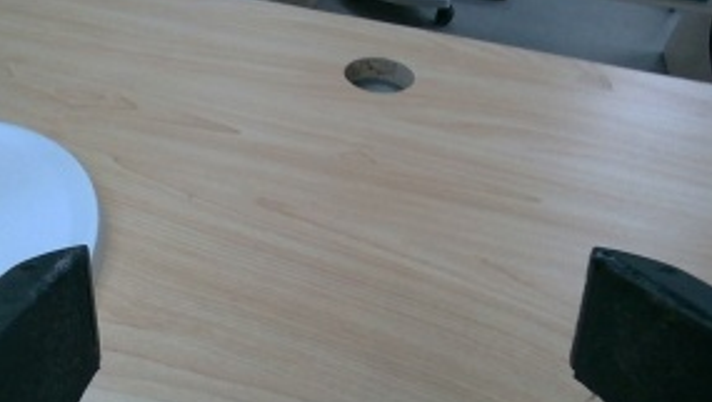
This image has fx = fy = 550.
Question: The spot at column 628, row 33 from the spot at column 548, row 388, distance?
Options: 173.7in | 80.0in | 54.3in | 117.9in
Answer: 80.0in

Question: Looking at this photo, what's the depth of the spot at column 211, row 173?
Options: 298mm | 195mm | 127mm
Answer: 298mm

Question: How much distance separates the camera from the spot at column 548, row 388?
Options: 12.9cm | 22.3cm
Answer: 22.3cm

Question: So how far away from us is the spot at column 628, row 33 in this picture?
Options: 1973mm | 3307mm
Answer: 1973mm

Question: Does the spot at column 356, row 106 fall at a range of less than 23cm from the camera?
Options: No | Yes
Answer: No

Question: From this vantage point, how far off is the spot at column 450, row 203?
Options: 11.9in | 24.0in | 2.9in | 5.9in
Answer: 11.9in

